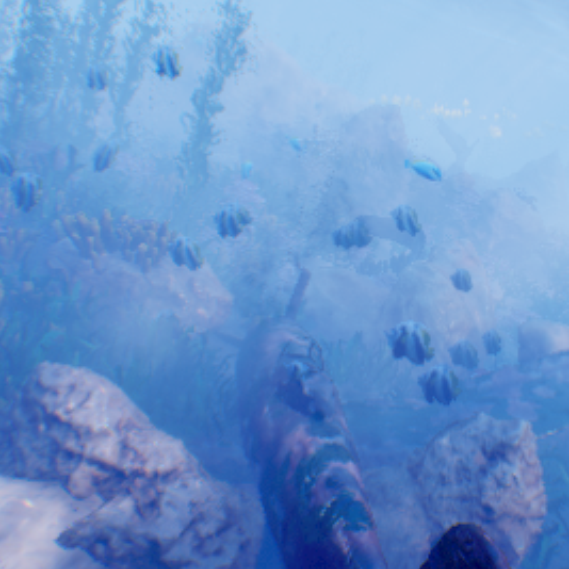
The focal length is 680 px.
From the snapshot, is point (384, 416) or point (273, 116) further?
point (273, 116)

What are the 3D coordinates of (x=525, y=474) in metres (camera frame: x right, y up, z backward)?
(2.90, -2.27, -7.92)

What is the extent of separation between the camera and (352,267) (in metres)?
21.4

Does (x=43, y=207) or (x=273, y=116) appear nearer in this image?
(x=43, y=207)

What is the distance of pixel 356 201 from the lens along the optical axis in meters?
23.9

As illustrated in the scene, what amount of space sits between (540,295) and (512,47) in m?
49.6

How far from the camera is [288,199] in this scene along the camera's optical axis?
77.6 ft

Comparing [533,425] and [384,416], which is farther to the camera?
[384,416]

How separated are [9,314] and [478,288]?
397 inches

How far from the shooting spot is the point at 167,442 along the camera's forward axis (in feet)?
26.3

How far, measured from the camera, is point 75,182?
59.0 feet

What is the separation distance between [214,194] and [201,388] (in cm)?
1165

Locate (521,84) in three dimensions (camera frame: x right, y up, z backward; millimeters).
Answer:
(24163, 20512, -64952)

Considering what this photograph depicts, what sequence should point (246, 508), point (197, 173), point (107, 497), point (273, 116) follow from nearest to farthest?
point (107, 497) < point (246, 508) < point (197, 173) < point (273, 116)

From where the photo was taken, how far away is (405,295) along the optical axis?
1510 cm

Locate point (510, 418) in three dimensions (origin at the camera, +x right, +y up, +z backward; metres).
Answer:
(2.79, -1.64, -8.09)

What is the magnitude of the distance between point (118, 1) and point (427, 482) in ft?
53.5

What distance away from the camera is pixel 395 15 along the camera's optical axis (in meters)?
76.0

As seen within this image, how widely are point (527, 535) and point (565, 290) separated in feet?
49.8

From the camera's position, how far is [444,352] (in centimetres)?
1439

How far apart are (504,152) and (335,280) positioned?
56.2 metres

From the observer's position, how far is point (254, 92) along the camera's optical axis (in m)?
31.7

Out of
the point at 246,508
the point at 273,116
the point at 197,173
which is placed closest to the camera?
the point at 246,508
